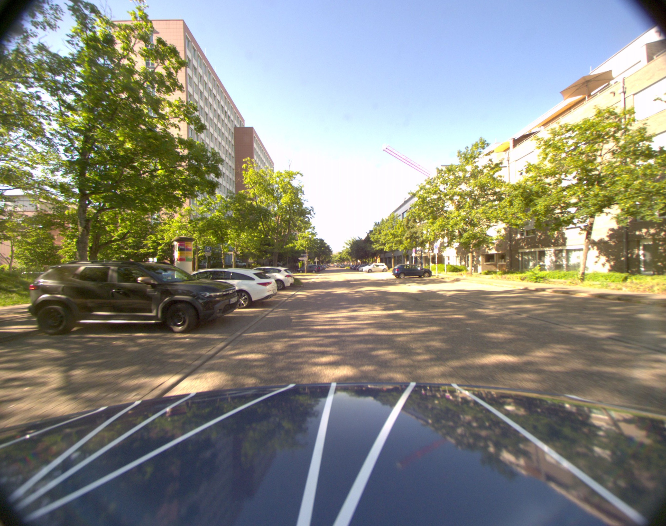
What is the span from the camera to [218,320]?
556cm

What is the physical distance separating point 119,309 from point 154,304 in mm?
746

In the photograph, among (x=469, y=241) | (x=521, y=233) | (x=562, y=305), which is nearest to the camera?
(x=562, y=305)

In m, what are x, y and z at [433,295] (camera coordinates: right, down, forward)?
(5.01, 1.53, 11.84)

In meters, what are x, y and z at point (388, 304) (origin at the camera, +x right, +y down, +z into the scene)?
(2.13, 1.55, 9.30)

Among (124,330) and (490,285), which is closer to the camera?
(124,330)

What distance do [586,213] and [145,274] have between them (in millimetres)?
16545

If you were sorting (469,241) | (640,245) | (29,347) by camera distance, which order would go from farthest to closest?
(469,241), (640,245), (29,347)

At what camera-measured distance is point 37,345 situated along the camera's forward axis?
16.0ft

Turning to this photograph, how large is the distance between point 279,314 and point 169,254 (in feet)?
129

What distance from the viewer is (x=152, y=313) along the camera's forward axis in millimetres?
5117

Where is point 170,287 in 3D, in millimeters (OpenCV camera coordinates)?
(-3984, 535, 5701)

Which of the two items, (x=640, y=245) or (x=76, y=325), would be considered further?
(x=640, y=245)

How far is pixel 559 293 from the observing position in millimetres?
10216

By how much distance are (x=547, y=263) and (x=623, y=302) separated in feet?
46.7

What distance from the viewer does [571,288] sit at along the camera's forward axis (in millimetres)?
11444

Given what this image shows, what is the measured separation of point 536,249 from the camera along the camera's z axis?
2049 centimetres

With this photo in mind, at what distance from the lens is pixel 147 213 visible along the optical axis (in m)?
9.59

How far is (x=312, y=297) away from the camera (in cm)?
1203

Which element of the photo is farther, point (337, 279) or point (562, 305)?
point (337, 279)

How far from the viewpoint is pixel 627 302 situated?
25.8 feet

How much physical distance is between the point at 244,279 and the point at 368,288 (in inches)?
340

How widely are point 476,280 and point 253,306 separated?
51.5ft
